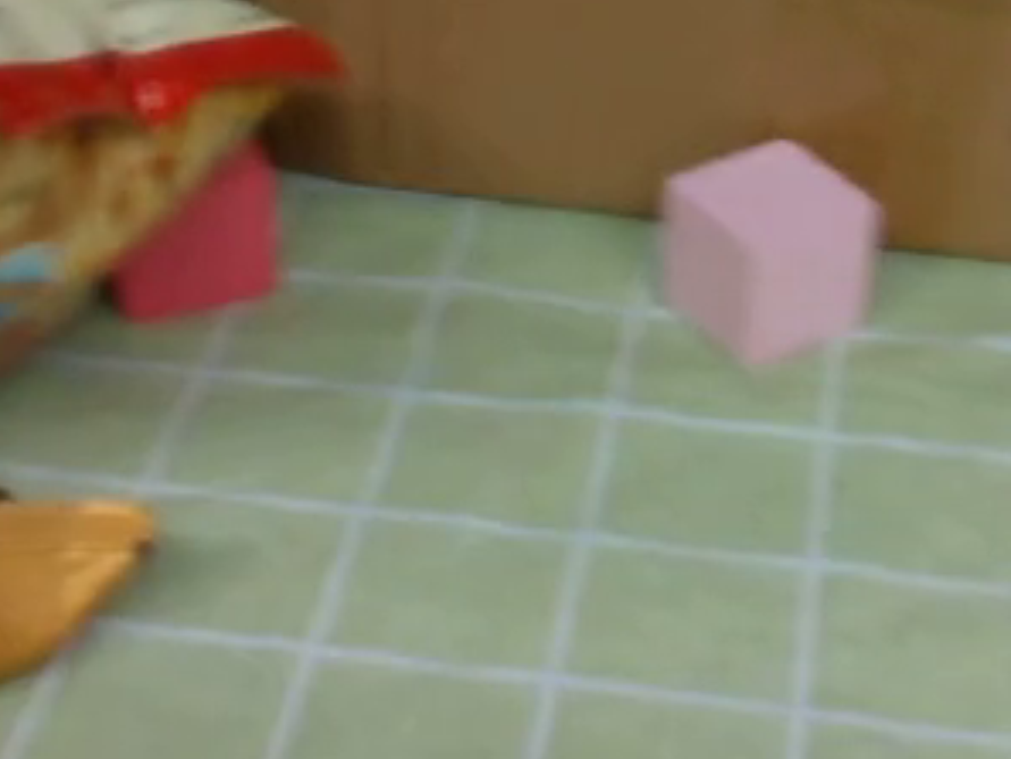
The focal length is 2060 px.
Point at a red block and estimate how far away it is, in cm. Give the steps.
Location: (199, 239)
Edges: (148, 321), (275, 202)
Size in the image = sqrt((275 - 148)^2 + (321 - 202)^2) = 174 px
Real size ≈ 4.2 cm
Distance = focal length * real size / size in the image = 2060 * 4.2 / 174 = 49.7 cm
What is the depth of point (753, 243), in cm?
47.1
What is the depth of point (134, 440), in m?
0.46
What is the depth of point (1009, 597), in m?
0.43
